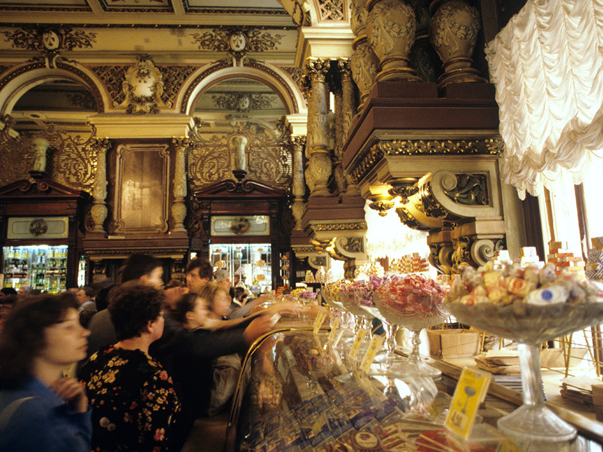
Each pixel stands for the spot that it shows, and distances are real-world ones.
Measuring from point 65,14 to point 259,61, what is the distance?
4956 millimetres

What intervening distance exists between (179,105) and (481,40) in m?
9.04

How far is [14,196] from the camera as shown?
968 cm

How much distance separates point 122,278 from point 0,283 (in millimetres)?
8445

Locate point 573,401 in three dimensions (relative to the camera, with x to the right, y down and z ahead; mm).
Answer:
(783, 507, 1220)

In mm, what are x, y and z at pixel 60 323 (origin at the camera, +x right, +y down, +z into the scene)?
(-802, 324, 1339)

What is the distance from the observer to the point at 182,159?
33.2 ft

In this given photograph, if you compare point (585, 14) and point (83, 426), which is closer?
point (83, 426)

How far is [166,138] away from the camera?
10181mm

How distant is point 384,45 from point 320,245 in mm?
3672

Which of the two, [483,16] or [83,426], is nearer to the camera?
[83,426]

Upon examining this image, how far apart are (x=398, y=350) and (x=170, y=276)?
864 centimetres

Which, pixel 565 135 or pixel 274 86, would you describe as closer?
pixel 565 135

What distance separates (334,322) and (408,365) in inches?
30.6

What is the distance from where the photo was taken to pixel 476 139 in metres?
2.38

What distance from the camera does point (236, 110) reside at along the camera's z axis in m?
14.4

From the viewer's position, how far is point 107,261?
9584 millimetres

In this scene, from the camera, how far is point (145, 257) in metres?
3.05

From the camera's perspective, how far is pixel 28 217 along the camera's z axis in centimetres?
981

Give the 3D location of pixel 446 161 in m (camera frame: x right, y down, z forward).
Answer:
(0.81, -0.36, 2.35)

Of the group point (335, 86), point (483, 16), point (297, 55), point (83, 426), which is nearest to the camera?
point (83, 426)

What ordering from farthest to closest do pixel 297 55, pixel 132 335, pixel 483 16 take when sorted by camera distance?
pixel 297 55 → pixel 483 16 → pixel 132 335

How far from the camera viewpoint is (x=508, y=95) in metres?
2.48
